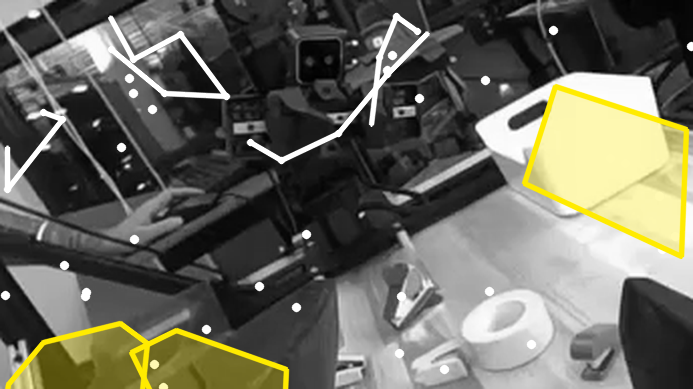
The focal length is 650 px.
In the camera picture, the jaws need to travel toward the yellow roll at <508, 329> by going down.
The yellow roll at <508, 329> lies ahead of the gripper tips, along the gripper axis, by 28 cm.
